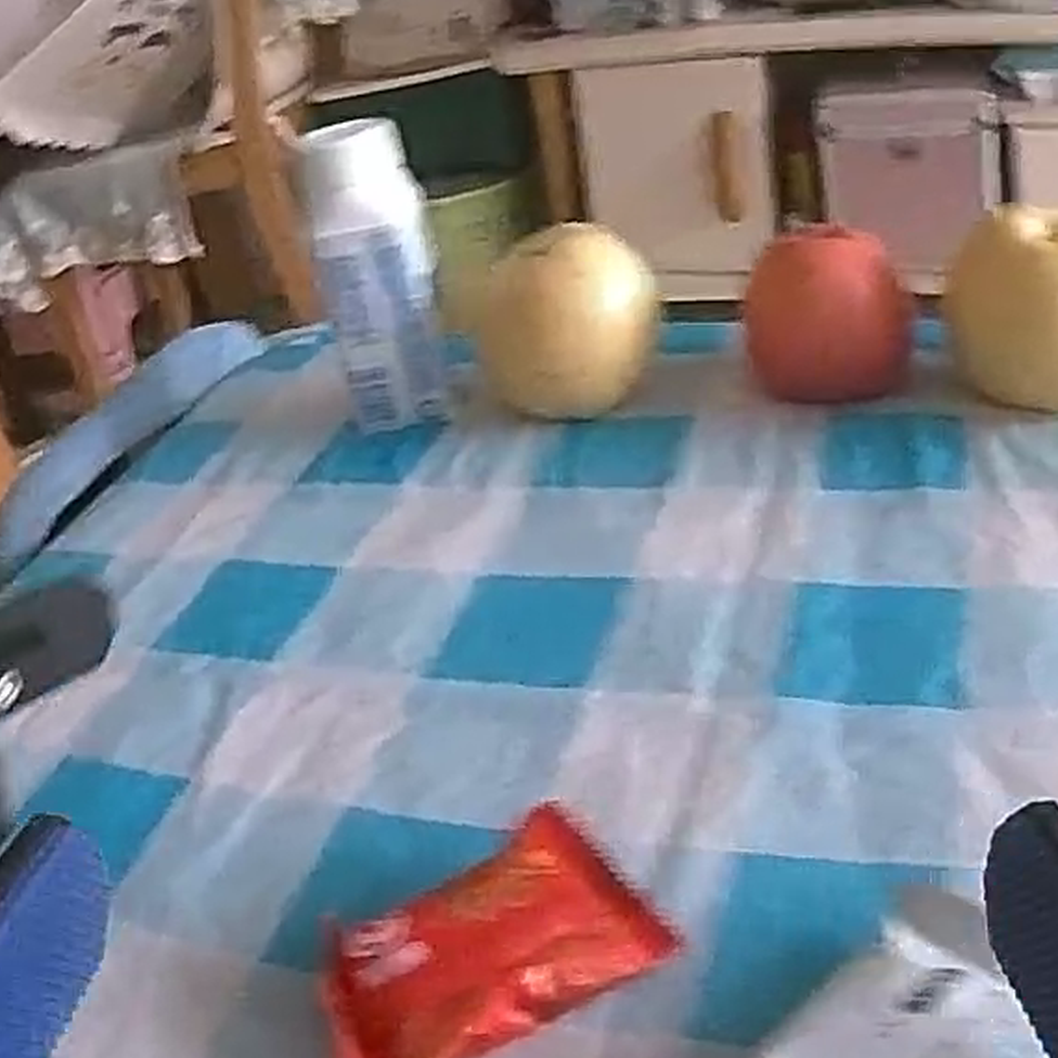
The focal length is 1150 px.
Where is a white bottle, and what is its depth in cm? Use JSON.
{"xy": [366, 206], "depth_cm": 46.1}
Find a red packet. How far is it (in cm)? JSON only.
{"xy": [542, 927], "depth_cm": 24.7}
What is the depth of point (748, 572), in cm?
37.8
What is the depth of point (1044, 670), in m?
0.309
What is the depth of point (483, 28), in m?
1.514
